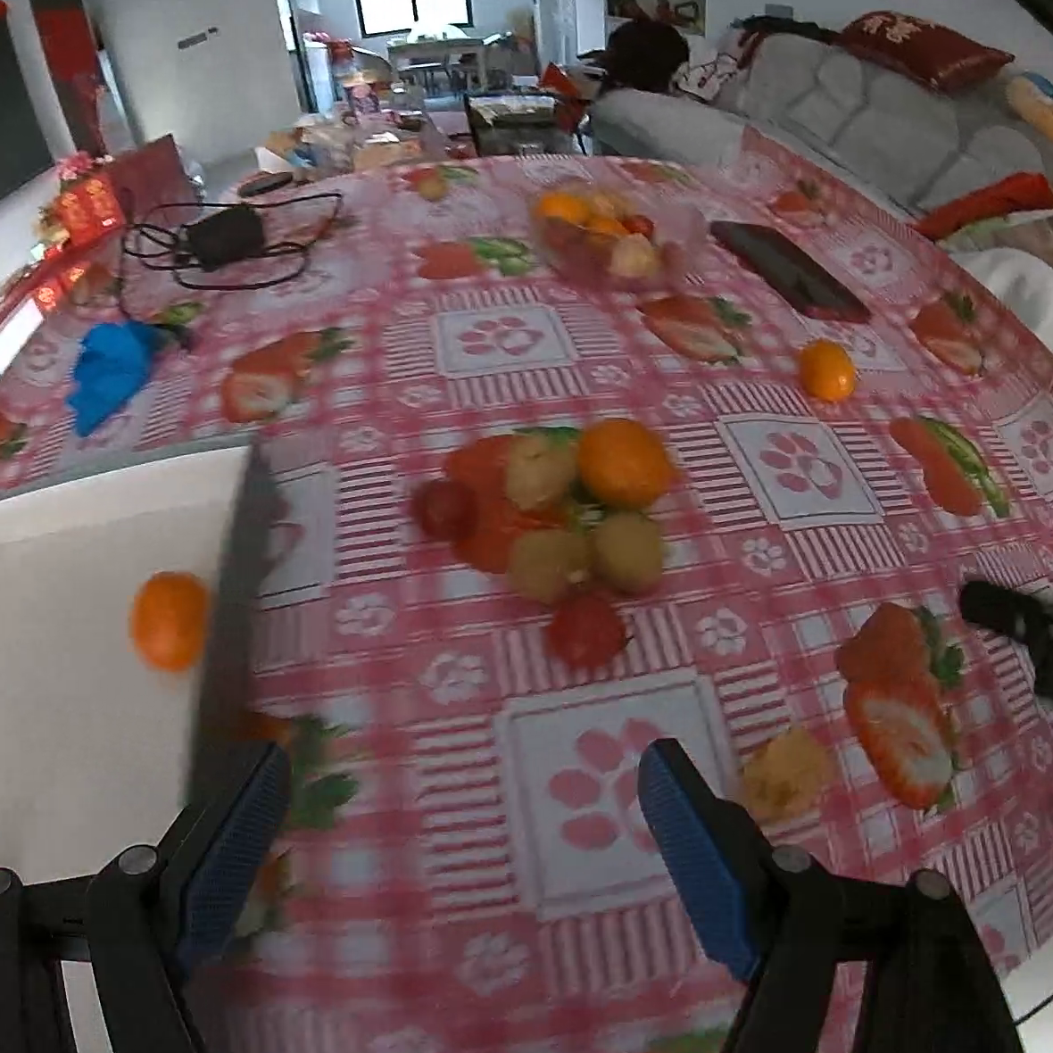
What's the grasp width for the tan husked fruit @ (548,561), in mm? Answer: Something like 27mm.
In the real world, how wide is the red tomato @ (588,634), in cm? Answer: Looks like 2.6cm.
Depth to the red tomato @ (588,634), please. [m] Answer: Maybe 0.180m.
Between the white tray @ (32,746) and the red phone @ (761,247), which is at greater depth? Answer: The red phone.
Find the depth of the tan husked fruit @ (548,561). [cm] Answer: 17.8cm or so.
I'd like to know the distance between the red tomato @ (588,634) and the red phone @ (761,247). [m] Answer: About 0.400m, straight-line.
